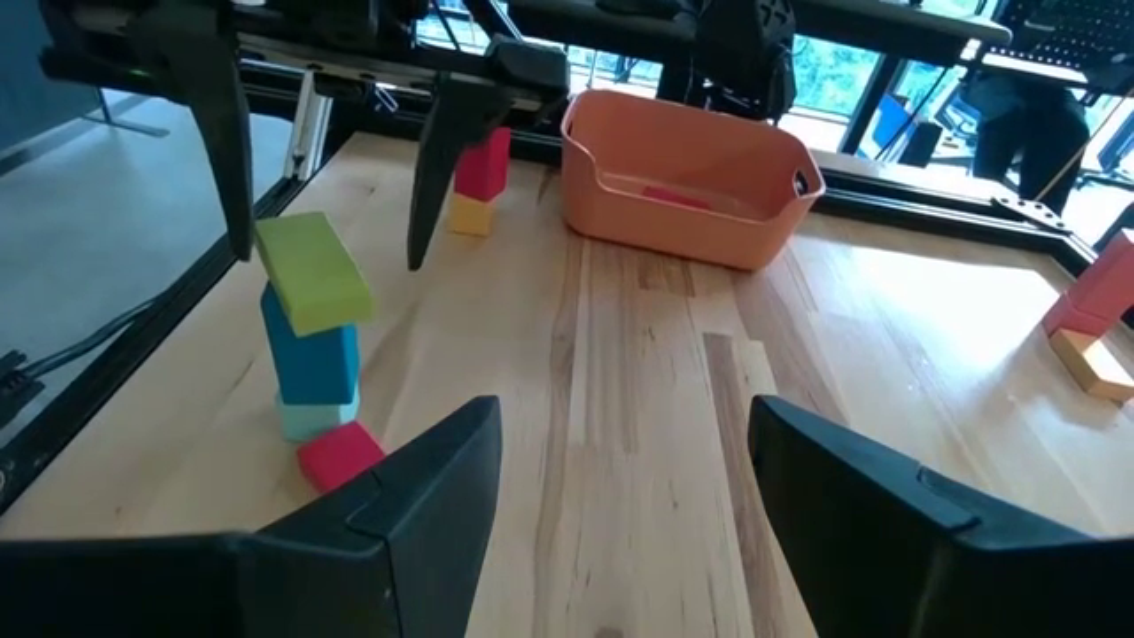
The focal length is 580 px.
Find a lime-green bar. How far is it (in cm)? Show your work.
Location: (309, 264)
Opposite edges: (275, 288), (347, 254)
Apparent size = sqrt((347 - 275)^2 + (288 - 254)^2) = 80 px
True size: about 3.0 cm
Depth = focal length * true size / apparent size = 580 * 3.0 / 80 = 21.8 cm
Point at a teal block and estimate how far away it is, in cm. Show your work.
Location: (309, 419)
Opposite edges: (280, 420), (357, 413)
Apparent size = sqrt((357 - 280)^2 + (420 - 413)^2) = 77 px
True size: about 3.4 cm
Depth = focal length * true size / apparent size = 580 * 3.4 / 77 = 25.6 cm
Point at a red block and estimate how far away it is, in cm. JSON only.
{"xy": [344, 452], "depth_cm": 26.4}
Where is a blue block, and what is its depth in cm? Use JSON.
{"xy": [316, 357], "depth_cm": 24.1}
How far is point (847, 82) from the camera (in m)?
3.018
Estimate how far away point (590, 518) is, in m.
0.277
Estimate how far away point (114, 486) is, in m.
0.249
